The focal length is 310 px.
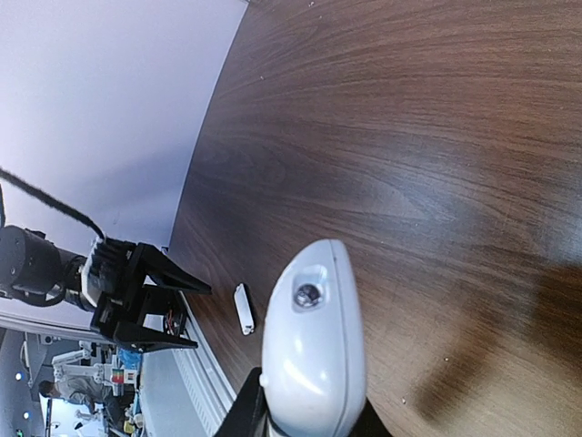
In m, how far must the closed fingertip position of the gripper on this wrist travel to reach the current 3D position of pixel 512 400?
0.122

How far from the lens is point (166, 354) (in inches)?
23.12

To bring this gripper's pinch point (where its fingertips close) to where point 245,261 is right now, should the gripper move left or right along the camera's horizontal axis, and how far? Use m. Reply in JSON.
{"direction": "left", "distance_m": 0.063}

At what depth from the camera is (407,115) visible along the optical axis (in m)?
0.214

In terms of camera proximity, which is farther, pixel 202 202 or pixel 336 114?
pixel 202 202

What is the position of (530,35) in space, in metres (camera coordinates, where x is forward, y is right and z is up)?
(0.134, 0.152, 0.117)

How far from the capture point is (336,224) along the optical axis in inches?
10.08

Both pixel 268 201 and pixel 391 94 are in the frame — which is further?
pixel 268 201

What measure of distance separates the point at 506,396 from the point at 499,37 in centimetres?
22.1

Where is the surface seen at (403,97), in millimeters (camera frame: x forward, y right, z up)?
(220, 84, 93)

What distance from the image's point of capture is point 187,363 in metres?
0.476

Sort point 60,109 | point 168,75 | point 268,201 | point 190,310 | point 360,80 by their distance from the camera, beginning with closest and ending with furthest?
1. point 360,80
2. point 268,201
3. point 190,310
4. point 60,109
5. point 168,75

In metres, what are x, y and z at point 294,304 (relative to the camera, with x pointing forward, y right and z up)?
(0.067, 0.000, -0.020)

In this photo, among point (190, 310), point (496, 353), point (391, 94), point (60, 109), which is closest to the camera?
point (496, 353)

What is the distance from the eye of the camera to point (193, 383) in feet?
1.454

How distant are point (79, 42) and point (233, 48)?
1.265 feet

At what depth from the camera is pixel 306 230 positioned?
288 mm

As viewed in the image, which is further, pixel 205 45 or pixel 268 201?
pixel 205 45

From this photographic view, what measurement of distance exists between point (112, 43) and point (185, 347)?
0.704 metres

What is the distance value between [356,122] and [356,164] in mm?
41

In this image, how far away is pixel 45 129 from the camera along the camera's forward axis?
0.534m

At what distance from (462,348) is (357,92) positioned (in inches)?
8.89

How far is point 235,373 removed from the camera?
346mm

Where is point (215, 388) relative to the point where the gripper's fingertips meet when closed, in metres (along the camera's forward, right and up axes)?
(0.289, -0.114, -0.188)

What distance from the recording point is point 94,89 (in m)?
0.578

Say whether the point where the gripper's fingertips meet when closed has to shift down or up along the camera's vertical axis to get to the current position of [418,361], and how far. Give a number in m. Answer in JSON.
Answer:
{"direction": "down", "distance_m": 0.037}

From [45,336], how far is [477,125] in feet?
4.058
